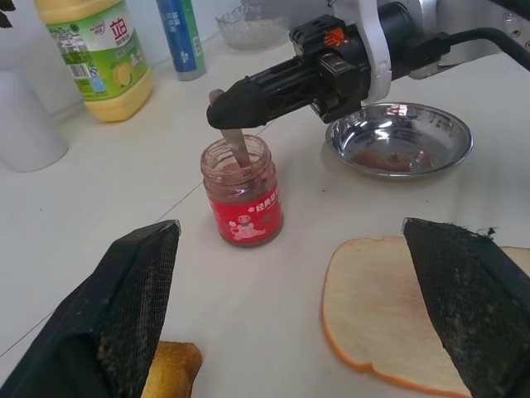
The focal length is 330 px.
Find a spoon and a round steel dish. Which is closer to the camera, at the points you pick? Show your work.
Spoon: at (235, 149), depth ≈ 24.2 cm
Round steel dish: at (402, 140), depth ≈ 35.3 cm
Comparison: 24.2 < 35.3
Answer: spoon
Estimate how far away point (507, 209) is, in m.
0.264
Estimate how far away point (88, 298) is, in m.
0.061
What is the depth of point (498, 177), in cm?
29.3
